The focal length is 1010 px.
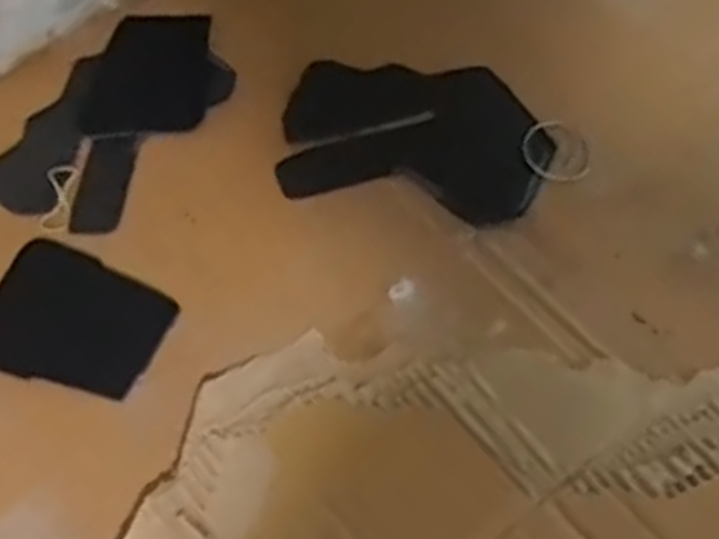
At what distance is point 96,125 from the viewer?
30.07 inches

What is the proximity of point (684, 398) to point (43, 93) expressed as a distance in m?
0.522

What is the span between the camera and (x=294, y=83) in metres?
0.756

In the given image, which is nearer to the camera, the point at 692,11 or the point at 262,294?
the point at 262,294

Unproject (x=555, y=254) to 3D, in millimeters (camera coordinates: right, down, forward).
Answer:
(129, -9, 670)

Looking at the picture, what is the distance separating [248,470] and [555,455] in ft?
0.599

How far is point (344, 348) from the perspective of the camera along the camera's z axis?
25.41 inches

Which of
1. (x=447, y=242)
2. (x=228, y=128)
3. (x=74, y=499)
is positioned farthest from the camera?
(x=228, y=128)

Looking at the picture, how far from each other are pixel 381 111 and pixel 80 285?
0.248 m

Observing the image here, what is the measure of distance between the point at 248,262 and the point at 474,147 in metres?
0.178

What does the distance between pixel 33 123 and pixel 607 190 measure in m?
0.426

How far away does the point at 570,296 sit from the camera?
0.653m

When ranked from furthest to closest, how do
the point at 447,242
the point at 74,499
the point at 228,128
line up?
1. the point at 228,128
2. the point at 447,242
3. the point at 74,499

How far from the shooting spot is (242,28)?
793mm

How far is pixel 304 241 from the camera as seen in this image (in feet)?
2.246

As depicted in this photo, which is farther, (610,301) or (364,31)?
(364,31)

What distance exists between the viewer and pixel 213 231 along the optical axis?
2.290 feet

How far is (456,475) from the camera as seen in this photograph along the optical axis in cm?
59.3

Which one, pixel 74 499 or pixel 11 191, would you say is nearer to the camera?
pixel 74 499

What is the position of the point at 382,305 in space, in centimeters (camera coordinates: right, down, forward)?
(1.5, 2.4, 65.7)

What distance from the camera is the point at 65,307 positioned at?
2.050 ft

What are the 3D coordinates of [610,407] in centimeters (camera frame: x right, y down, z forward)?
(15.2, 8.4, 61.0)

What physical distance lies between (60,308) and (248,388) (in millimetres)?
126
